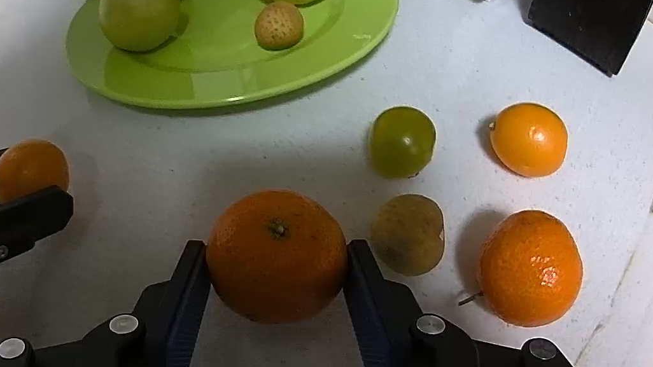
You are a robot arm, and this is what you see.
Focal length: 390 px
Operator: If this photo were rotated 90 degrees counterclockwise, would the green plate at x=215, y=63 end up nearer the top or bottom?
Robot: bottom
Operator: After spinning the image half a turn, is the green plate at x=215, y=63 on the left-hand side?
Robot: no
